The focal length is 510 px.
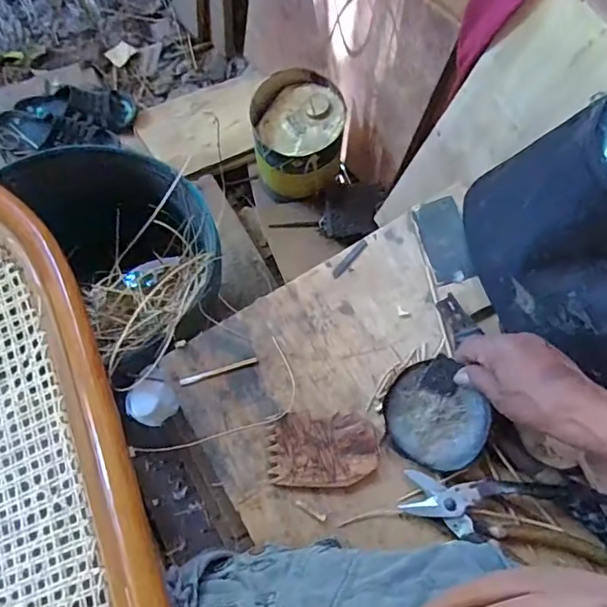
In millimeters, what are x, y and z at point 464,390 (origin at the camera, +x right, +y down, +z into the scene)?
(147, 80, 466)

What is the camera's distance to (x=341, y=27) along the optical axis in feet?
2.94

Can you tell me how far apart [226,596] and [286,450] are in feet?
0.43

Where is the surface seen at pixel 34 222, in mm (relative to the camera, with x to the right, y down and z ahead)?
(-258, -77, 489)

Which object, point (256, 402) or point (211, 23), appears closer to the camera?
point (256, 402)

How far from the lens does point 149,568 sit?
15.30 inches

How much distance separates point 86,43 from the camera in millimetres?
1311

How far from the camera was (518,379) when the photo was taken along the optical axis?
1.275ft

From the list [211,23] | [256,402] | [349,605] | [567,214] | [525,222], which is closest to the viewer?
[349,605]

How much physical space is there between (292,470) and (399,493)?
104 millimetres

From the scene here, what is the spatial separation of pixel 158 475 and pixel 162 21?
114.1 cm

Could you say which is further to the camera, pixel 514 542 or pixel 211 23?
pixel 211 23

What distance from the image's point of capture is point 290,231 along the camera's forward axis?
96.2 centimetres

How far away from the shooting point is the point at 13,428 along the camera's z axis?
1.468 ft

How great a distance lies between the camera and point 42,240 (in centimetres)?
48.2

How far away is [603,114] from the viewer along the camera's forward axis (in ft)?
1.31

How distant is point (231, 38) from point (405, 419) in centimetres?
113.6

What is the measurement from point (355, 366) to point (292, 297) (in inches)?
3.92

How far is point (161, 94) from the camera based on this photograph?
1.27m

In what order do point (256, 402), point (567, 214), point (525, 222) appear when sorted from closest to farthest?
1. point (567, 214)
2. point (525, 222)
3. point (256, 402)

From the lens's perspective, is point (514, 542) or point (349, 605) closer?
point (349, 605)

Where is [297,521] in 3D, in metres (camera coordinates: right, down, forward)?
(-0.005, 0.203, 0.475)

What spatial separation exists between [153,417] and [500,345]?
35.3 cm
